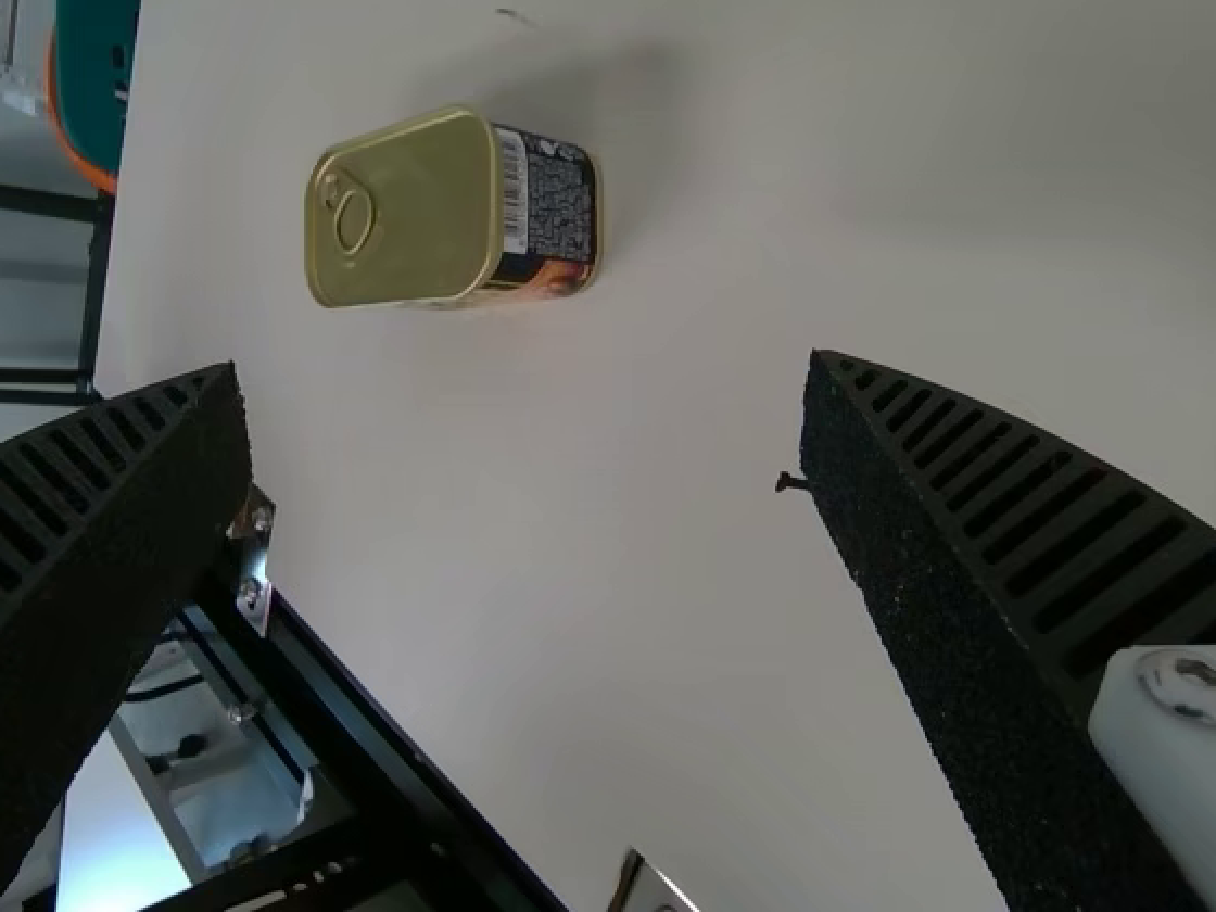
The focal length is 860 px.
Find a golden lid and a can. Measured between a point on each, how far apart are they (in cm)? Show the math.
Golden lid: at (400, 205), depth ≈ 27.3 cm
Can: at (450, 207), depth ≈ 25.5 cm
Offset across the image ≈ 1.9 cm
Depth offset = 27.3 − 25.5 = 1.8 cm
Distance = √(offset across the image² + depth offset²) = √(1.9² + 1.8²) = 2.6 cm
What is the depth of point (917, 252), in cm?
20.8
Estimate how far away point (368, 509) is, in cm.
37.1
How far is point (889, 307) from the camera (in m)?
0.21
